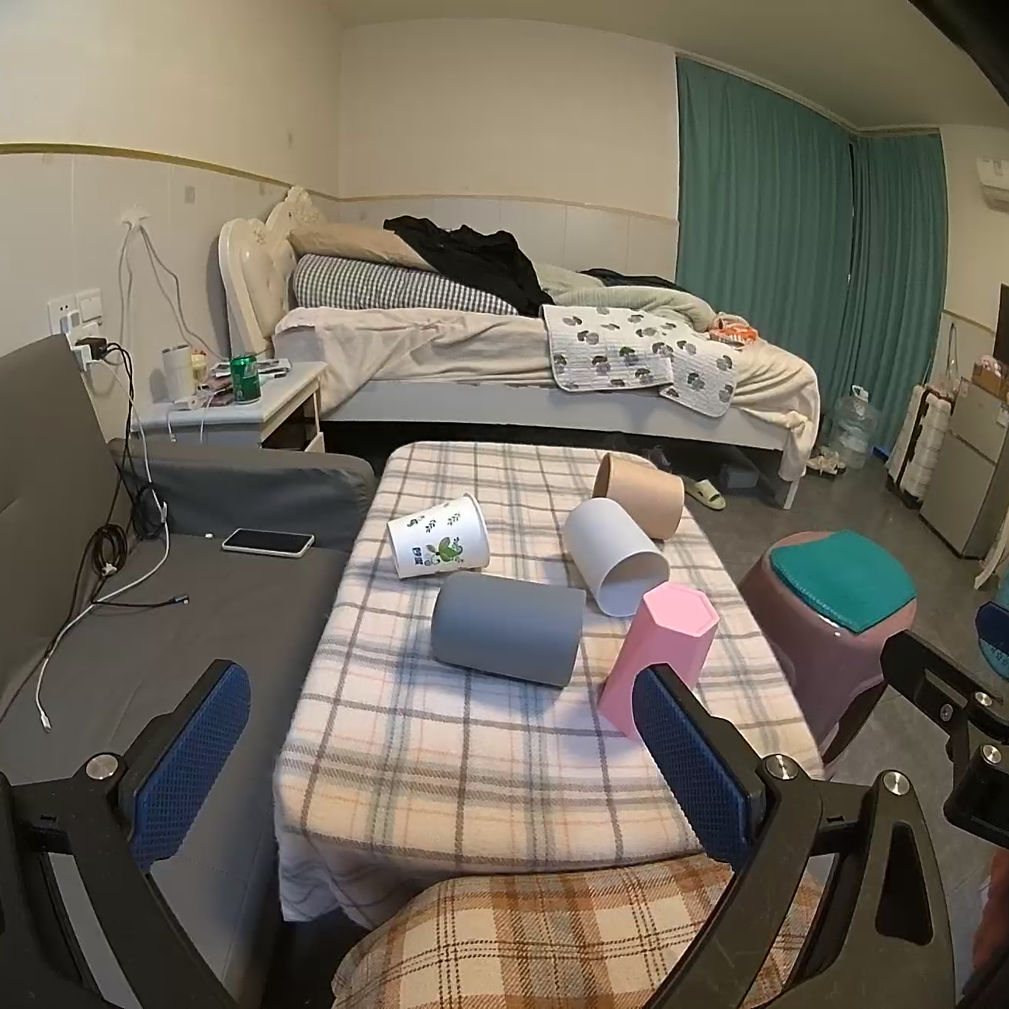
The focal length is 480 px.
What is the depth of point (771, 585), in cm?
51.6
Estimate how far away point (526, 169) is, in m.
2.175
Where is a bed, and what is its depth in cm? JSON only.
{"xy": [535, 350], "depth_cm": 139.5}
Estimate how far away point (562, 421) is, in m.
1.469
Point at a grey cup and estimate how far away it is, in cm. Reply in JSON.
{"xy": [508, 639], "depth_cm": 30.9}
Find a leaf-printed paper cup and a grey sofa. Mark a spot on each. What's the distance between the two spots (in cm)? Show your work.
Leaf-printed paper cup: pixel (437, 538), depth: about 41.2 cm
Grey sofa: pixel (29, 544), depth: about 55.0 cm
Offset in the image plane: about 64.5 cm
Depth offset = 55.0 - 41.2 = 13.8 cm
Total distance = sqrt(offset in the image plane^2 + depth offset^2) = sqrt(64.5^2 + 13.8^2) = 66.0 cm
